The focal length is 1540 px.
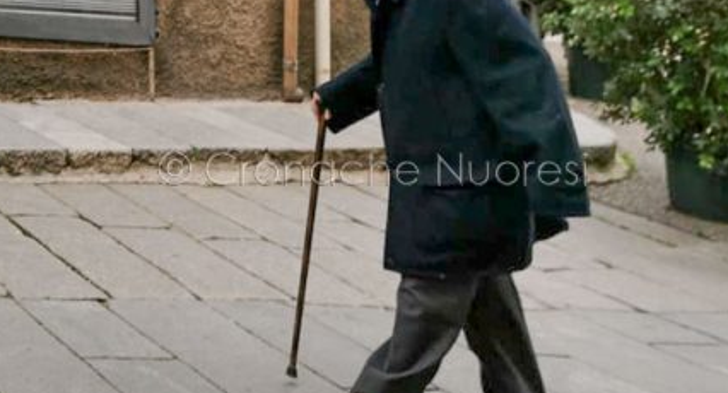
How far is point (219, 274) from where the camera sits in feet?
19.8

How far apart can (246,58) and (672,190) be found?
2.60m

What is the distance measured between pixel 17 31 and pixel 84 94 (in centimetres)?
54

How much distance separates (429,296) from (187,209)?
3.10m

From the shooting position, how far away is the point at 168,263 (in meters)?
6.08

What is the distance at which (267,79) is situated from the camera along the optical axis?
29.8 feet

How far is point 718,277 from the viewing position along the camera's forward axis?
6924 millimetres

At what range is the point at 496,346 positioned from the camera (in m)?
4.24

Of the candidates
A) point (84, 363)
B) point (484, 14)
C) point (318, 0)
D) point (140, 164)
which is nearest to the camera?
point (484, 14)

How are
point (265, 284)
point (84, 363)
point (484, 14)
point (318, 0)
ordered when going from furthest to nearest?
1. point (318, 0)
2. point (265, 284)
3. point (84, 363)
4. point (484, 14)

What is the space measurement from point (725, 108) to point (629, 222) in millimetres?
786

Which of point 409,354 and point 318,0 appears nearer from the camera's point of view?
point 409,354

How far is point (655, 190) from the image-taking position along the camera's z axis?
8.47m

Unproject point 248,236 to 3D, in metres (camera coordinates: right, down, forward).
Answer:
(-0.50, 0.17, 6.64)

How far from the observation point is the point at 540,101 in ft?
12.8

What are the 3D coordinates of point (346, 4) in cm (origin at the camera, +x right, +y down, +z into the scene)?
(-11, -116, 929)

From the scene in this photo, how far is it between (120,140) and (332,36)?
211 centimetres

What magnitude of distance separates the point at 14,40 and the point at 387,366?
15.6ft

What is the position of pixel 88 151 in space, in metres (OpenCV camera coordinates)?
(-1.30, -0.21, 7.27)

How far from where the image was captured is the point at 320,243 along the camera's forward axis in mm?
6713

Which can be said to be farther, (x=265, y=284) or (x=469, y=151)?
(x=265, y=284)

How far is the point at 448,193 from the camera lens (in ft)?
13.2

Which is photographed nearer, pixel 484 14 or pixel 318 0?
pixel 484 14
